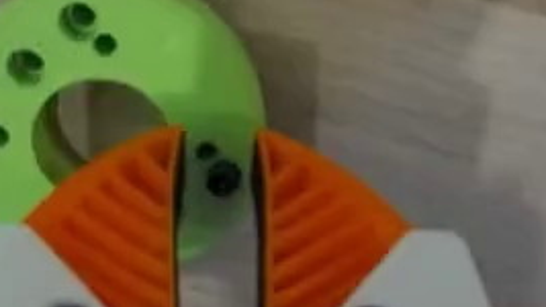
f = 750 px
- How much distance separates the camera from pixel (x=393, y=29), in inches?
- 8.4 in.
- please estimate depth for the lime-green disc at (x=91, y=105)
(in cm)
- Estimated at 21.5 cm.
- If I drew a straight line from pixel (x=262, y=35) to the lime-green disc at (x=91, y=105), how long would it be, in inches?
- Approximately 2.1 in.
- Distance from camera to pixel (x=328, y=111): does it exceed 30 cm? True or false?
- false
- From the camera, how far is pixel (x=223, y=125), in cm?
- It's roughly 19.9 cm from the lens.
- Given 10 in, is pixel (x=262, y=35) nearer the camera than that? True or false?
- true
